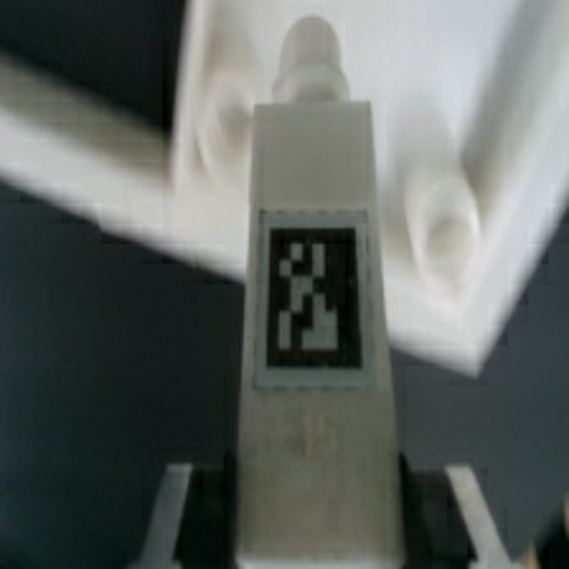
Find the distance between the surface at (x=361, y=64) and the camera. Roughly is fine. 200 mm.
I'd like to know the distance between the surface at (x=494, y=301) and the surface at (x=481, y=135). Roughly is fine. 60 mm.
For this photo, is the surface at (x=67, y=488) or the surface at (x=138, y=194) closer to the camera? The surface at (x=138, y=194).
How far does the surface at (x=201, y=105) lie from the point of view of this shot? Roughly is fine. 205 mm.
